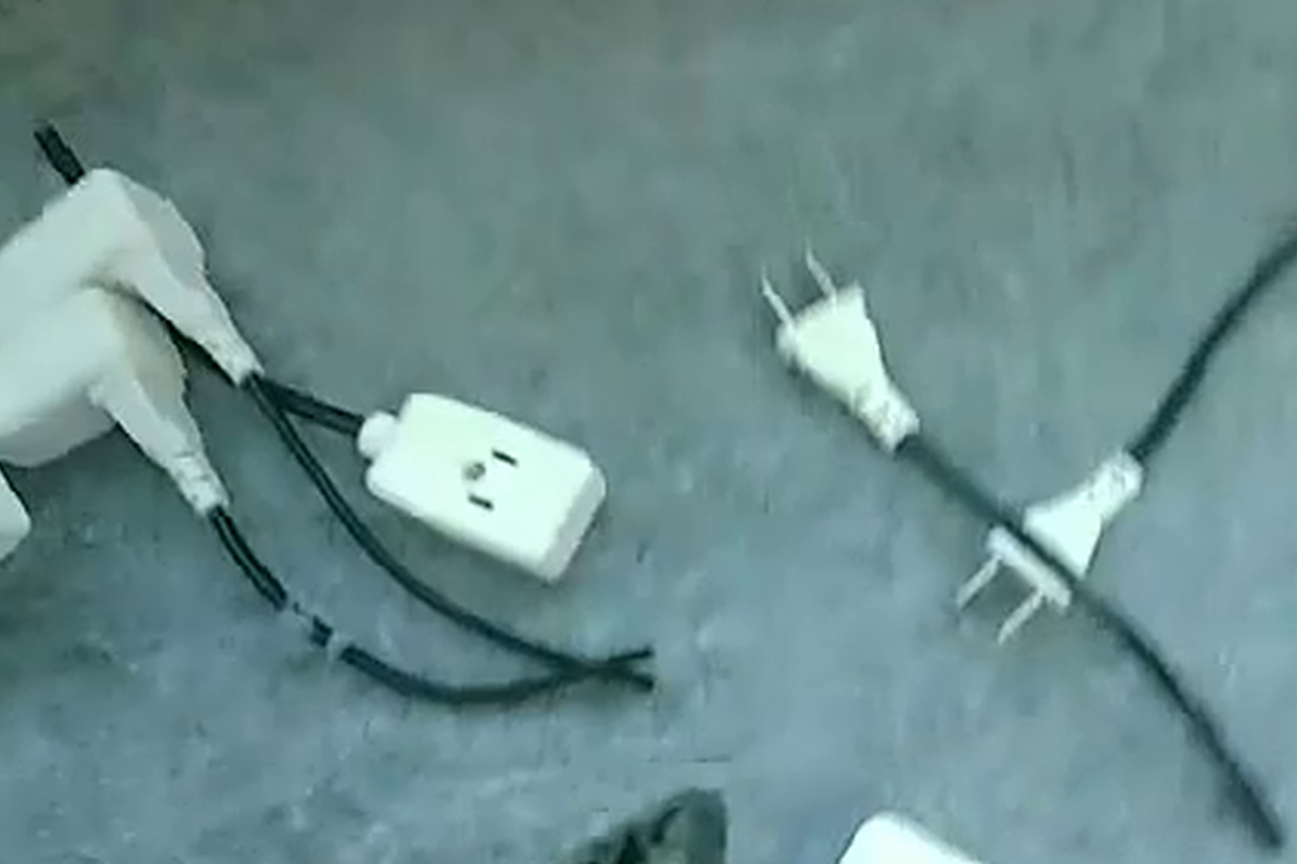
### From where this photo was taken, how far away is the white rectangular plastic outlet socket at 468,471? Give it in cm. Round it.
About 32 centimeters from the camera.

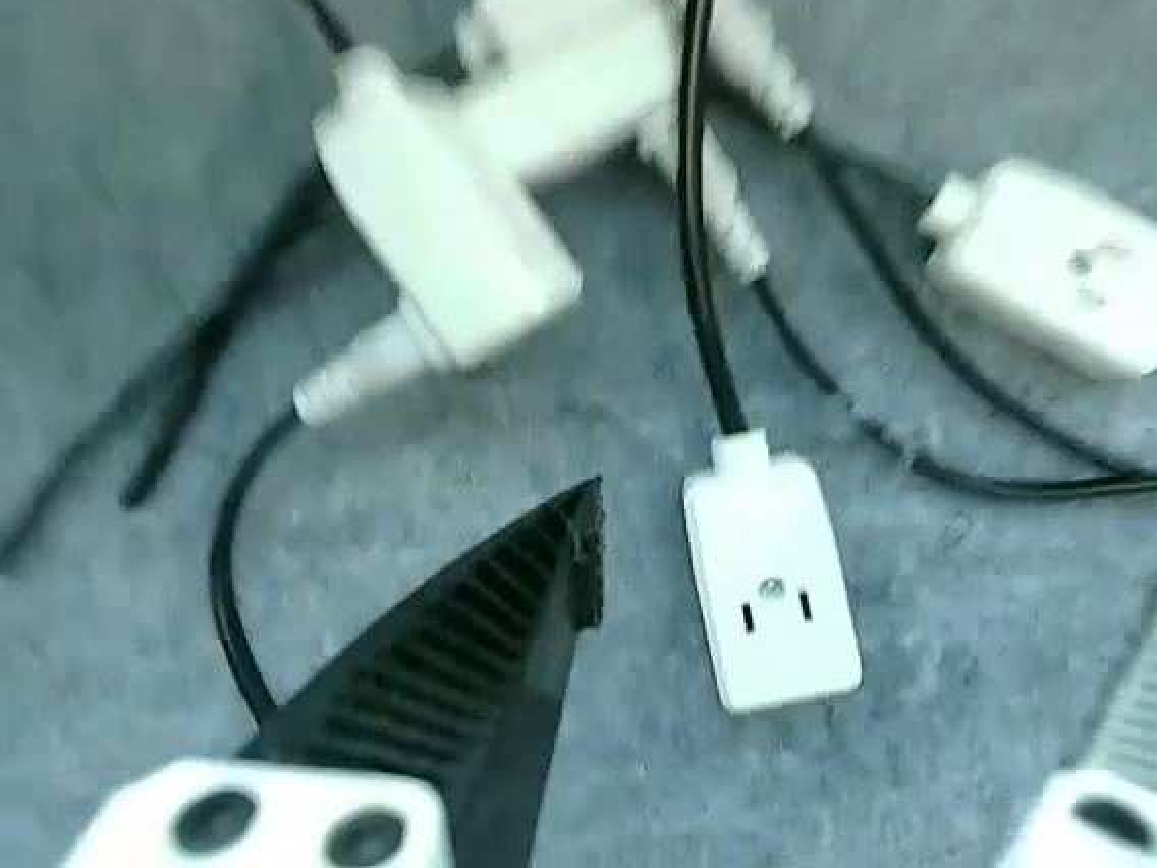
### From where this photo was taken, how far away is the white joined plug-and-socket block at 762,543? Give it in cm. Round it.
About 18 centimeters from the camera.

